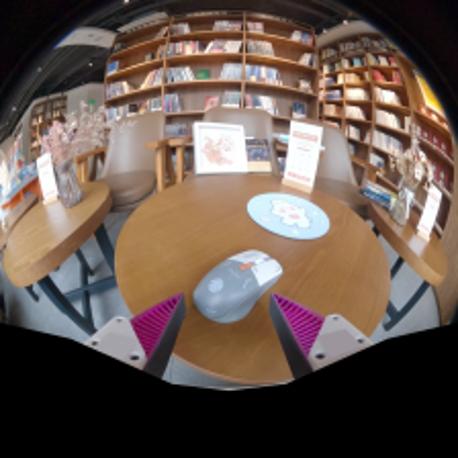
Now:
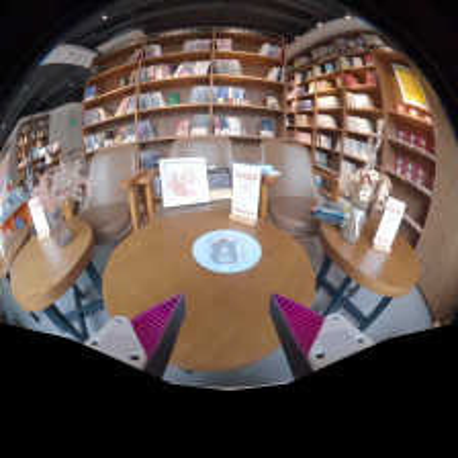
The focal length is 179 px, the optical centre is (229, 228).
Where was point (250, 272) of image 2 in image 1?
[324, 241]
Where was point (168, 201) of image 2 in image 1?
[201, 167]
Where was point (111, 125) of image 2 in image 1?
[135, 99]
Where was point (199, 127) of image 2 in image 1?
[230, 104]
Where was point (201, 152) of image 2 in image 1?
[238, 121]
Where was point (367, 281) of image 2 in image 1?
[417, 263]
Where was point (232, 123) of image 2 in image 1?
[264, 102]
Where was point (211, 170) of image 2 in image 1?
[249, 140]
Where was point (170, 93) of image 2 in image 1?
[200, 68]
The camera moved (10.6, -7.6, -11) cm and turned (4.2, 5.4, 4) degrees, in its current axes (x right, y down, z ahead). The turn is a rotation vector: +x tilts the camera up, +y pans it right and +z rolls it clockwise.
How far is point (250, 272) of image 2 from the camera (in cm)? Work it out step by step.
Same point in image 1: (324, 241)
Lens distortion: too large to triangulate
Estimated depth ≈ 44.1 cm
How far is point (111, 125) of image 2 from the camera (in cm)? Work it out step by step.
Same point in image 1: (135, 99)
Lens distortion: too large to triangulate
Estimated depth ≈ 164.7 cm
